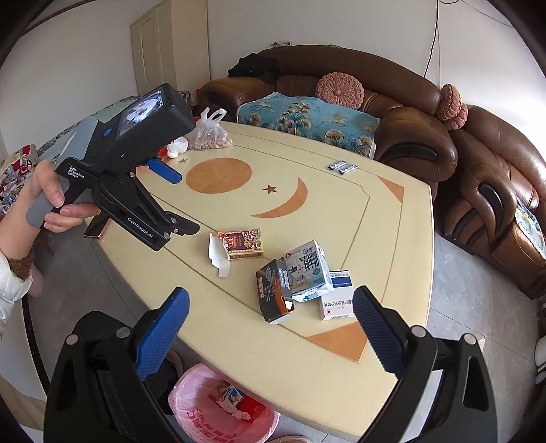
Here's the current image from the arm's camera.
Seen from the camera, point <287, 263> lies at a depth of 35cm.
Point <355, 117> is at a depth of 112cm.
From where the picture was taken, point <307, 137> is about 112cm away.
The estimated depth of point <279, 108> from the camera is 120cm.
